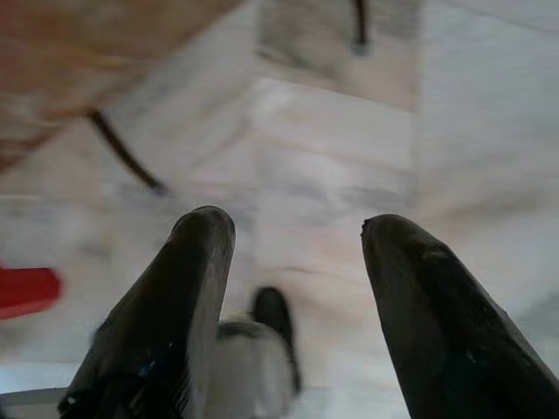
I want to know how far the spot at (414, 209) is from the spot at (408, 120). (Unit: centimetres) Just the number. 16.9
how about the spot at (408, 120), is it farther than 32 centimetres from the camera yes
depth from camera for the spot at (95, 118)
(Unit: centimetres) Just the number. 50.8
